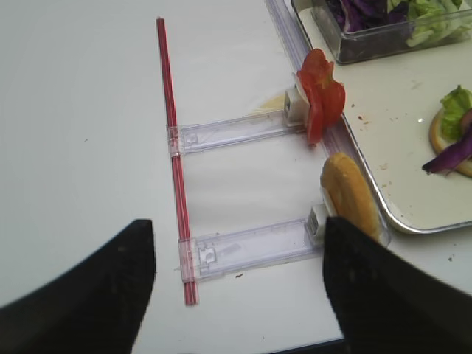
Operator: how much further forward from the jaw tips to the tomato slices at <321, 99>
(Unit: centimeters) Tell me briefly.
Robot: About 26.4cm along the axis.
Operator: need to line the fingers up with the tomato slices at <321, 99>, which way, left or right? Tell me briefly.
Robot: Right, I think.
